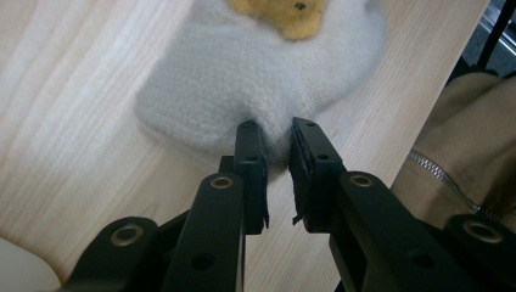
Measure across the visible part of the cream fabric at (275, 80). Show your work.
Actual span ≈ 13.4 cm
Opposite edges: (147, 80), (363, 80)
Span in pixels = 363 - 147 = 216 px
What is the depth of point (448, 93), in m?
0.225
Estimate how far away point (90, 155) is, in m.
0.151
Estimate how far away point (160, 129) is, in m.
0.137
